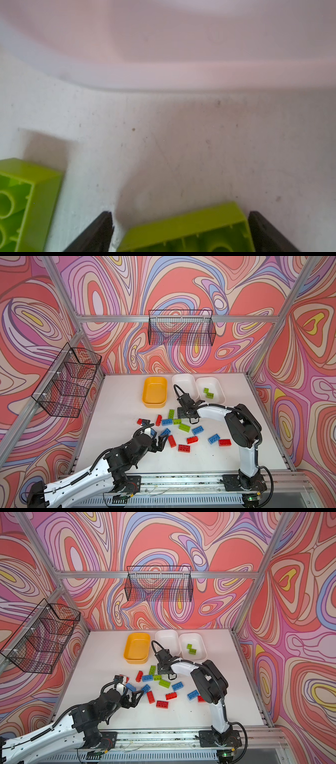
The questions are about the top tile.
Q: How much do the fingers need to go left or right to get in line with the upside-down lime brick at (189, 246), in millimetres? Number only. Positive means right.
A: +6
